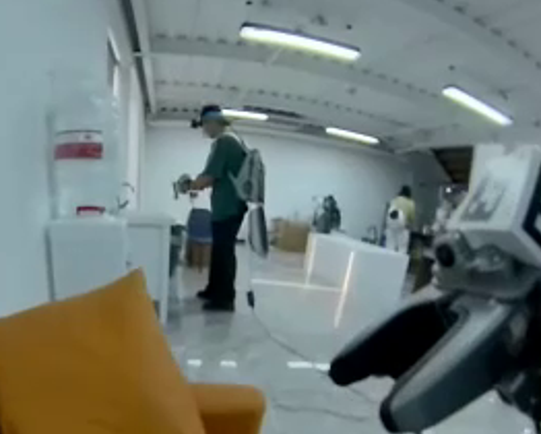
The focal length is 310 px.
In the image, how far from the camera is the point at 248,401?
60.8 cm

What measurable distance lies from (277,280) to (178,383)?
3934 mm

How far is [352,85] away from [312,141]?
1.705 meters

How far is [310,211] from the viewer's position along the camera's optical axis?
6262 millimetres

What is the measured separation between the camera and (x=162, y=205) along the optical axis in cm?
534.4

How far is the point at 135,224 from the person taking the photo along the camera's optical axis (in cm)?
214.6

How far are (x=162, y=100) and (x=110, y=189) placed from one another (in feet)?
16.940

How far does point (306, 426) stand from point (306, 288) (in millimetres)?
2873

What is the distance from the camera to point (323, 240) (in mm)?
5107

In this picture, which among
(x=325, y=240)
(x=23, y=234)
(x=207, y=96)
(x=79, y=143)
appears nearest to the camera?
(x=23, y=234)

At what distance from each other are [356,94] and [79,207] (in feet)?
17.360

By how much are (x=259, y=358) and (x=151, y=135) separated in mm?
4831

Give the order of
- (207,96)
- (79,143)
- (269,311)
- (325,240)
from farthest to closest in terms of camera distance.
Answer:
(207,96)
(325,240)
(269,311)
(79,143)

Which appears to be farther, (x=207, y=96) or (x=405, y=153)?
(x=405, y=153)

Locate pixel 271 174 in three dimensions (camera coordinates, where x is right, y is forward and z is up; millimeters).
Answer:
(24, 6279, 785)

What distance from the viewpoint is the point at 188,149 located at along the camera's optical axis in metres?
5.701

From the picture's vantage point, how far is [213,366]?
5.948ft

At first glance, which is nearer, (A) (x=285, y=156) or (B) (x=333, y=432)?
(B) (x=333, y=432)

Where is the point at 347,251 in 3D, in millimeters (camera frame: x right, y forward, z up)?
(1059, 4533, -434)

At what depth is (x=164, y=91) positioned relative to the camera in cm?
557.5

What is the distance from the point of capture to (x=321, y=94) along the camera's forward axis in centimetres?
573.8

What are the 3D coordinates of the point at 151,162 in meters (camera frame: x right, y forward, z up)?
(-2.037, 5.561, 1.067)

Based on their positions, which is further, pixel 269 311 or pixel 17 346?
pixel 269 311
